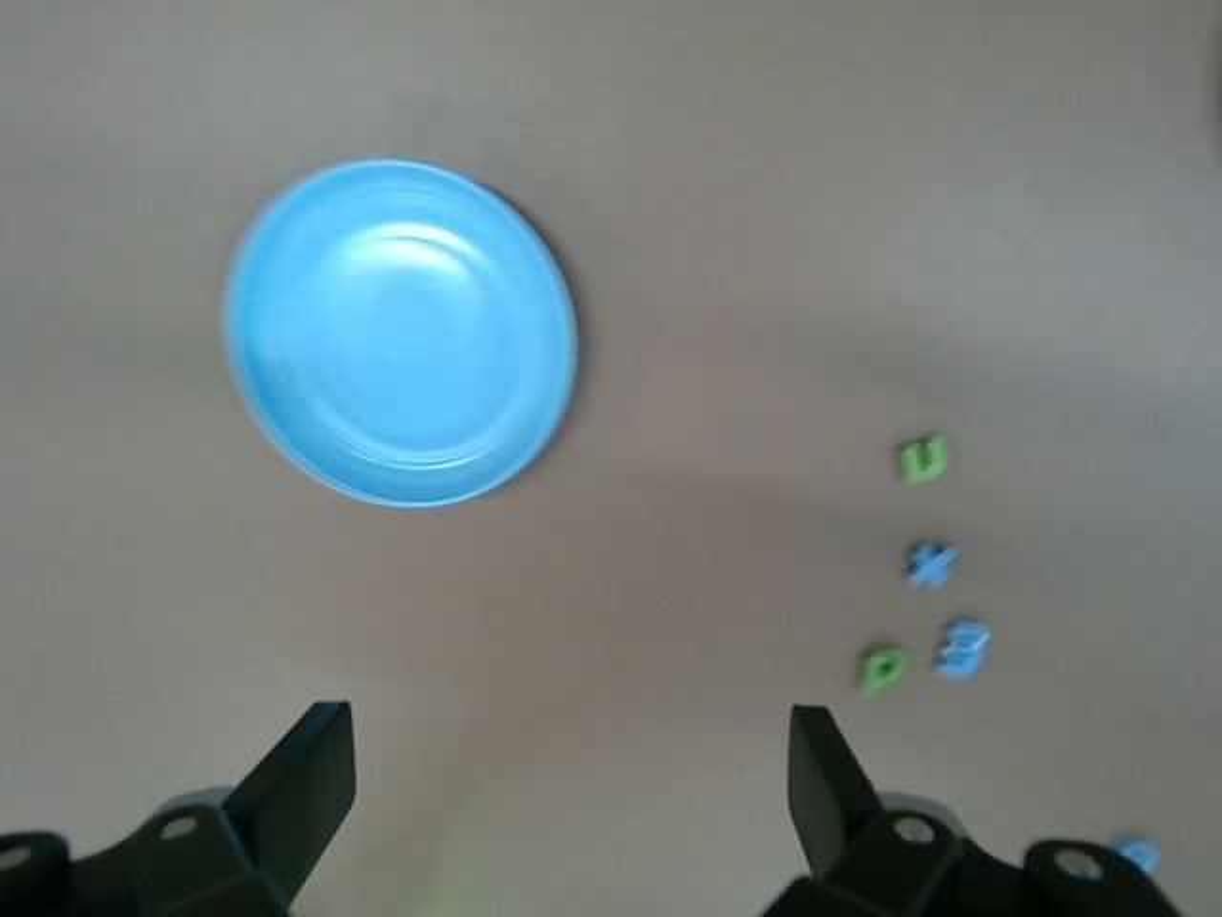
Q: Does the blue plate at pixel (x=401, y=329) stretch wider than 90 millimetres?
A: yes
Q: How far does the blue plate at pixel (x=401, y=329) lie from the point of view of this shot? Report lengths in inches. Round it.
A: approx. 18 inches
